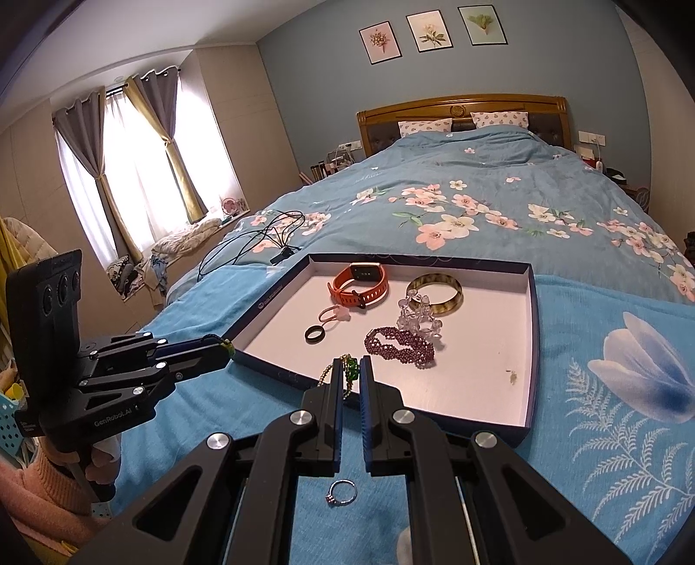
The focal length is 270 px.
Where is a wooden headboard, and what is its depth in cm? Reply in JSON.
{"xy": [375, 138], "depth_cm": 202.6}
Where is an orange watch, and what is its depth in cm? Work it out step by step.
Pixel: (358, 271)
Endpoints: (337, 301), (382, 267)
Apparent span = sqrt((382 - 337)^2 + (301 - 267)^2) = 56 px
Physical span: about 6.8 cm
Distance = focal length * physical span / apparent span = 270 * 6.8 / 56 = 32.8 cm
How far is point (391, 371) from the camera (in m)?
0.219
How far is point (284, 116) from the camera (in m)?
2.357
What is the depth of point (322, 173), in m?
2.308
